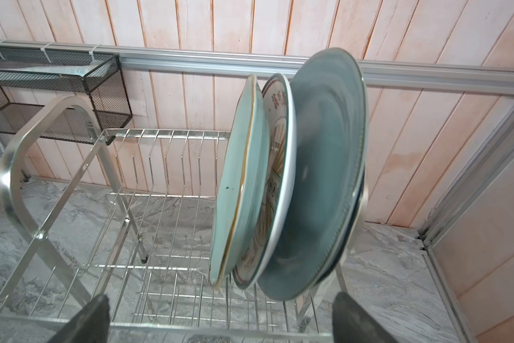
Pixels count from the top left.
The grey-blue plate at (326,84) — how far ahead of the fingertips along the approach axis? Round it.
7 in.

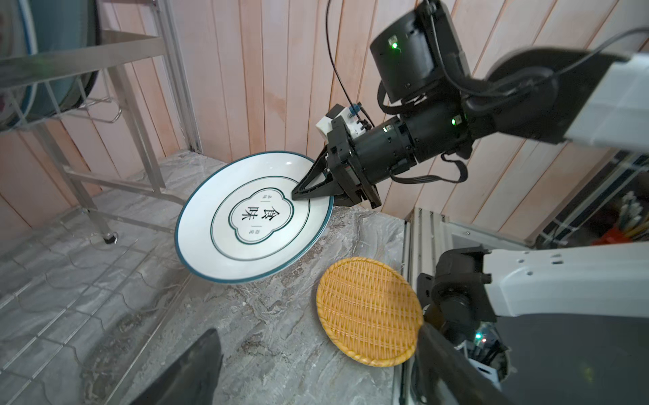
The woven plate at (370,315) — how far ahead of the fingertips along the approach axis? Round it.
8 in.

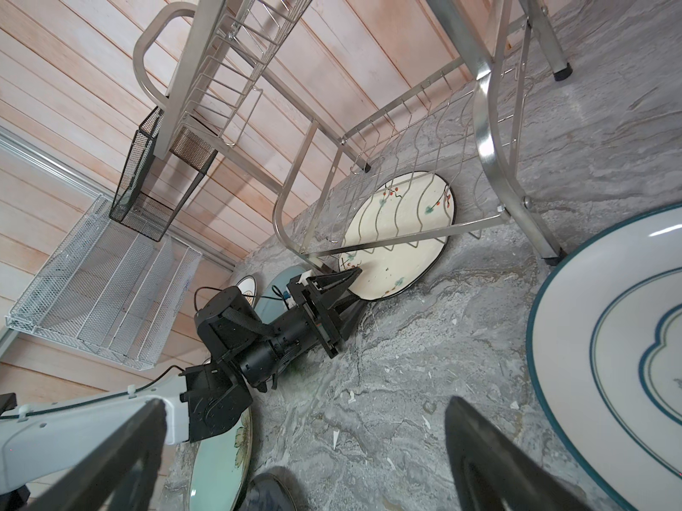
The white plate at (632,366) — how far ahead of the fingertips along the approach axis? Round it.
3 in.

